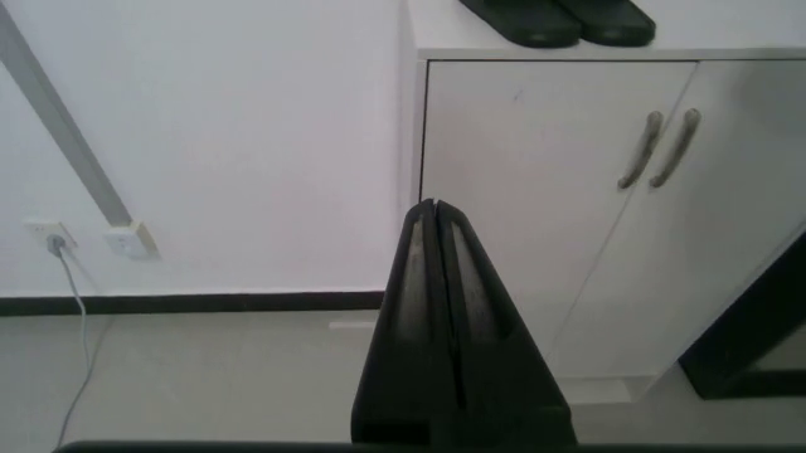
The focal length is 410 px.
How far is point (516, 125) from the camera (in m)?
0.367
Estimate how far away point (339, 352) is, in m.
0.895
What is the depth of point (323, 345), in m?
0.904
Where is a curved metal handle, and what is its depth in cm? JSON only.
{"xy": [693, 117], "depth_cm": 36.8}
